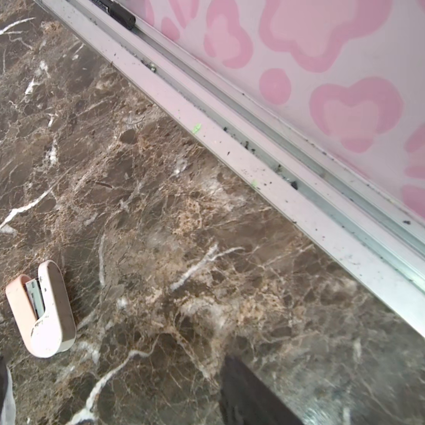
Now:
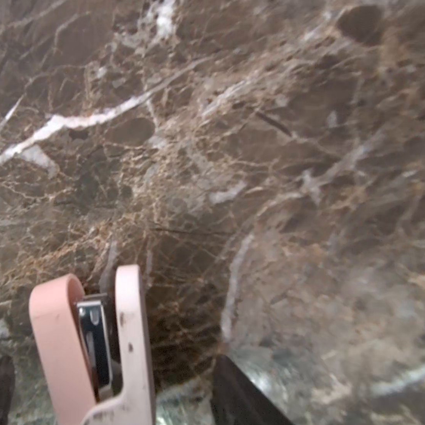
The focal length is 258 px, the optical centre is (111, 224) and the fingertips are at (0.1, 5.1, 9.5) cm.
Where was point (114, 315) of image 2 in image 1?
[38, 280]
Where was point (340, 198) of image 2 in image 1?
[137, 207]
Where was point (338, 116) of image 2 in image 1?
[128, 174]
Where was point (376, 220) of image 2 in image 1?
[153, 211]
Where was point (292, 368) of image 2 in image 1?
[134, 290]
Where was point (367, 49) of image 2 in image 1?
[133, 145]
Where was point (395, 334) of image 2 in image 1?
[173, 258]
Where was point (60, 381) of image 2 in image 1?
[20, 318]
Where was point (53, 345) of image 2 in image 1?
[16, 303]
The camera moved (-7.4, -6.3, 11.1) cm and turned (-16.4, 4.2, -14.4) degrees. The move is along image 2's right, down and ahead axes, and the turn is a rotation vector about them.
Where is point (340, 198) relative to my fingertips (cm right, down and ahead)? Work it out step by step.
Match in image 1: (137, 207)
Lens distortion: small
Without the rotation = (137, 207) rotated by (16.4, -4.2, 14.4) degrees = (132, 136)
Shift in x = 132 - 340 = -208 px
Pixels from centre = 132 - 111 = 21 px
Depth = (focal length * move right - pixels from centre * move ahead) / shift = (258 * (-7.4) - 21 * 11.1) / (-208) = (-1909.2 - 233.1) / (-208) = -2142.3 / (-208) = 10.3 cm
Right of the camera = (x - centre x) * depth / focal length = (340 - 111) * 10.3 / 258 = 9.1 cm
Down from the camera = (y - centre y) * depth / focal length = (198 - 224) * 10.3 / 258 = -1.0 cm
From the fingertips = (right, down, depth) - fingertips = (9.1, -1.0, 10.3) - (0.1, 5.1, 9.5) = (9.0, -6.1, 0.8) cm
Between the fingers? no
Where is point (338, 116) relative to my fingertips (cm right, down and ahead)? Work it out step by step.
Match in image 1: (128, 174)
Lens distortion: small
Without the rotation = (128, 174) rotated by (16.4, -4.2, 14.4) degrees = (133, 96)
Shift in x = 133 - 338 = -205 px
Pixels from centre = 133 - 111 = 22 px
Depth = (focal length * move right - pixels from centre * move ahead) / shift = (258 * (-7.4) - 22 * 11.1) / (-205) = (-1909.2 - 244.2) / (-205) = -2153.4 / (-205) = 10.5 cm
Right of the camera ~ 9.2 cm
Down from the camera ~ -4.1 cm
From the fingertips = (right, down, depth) - fingertips = (9.2, -4.1, 10.5) - (0.1, 5.1, 9.5) = (9.1, -9.2, 1.0) cm
Between the fingers? no
